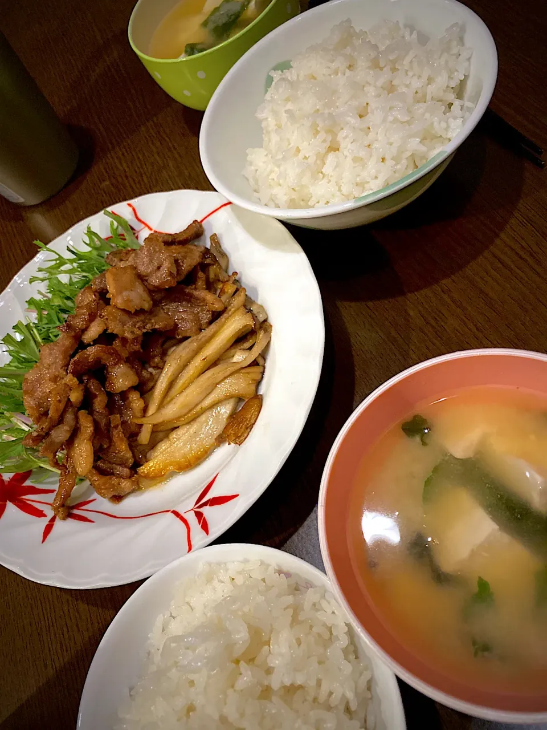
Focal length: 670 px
camera proximity the green leafy garnish at (x=429, y=559) vs the browned meat piece at (x=49, y=382)	The green leafy garnish
the stir-fried meat at (x=134, y=360) overall length	169 mm
the stir-fried meat at (x=134, y=360) grip opening	115 mm
